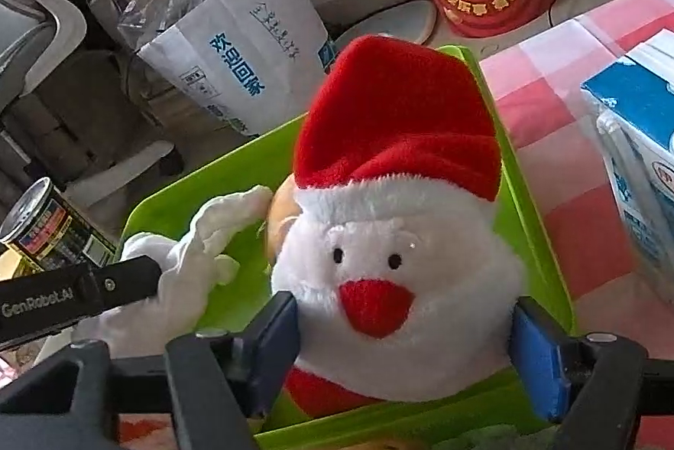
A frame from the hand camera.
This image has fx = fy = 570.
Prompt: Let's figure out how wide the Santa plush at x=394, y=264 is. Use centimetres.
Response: 5.3

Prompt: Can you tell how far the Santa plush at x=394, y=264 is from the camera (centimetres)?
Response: 12.7

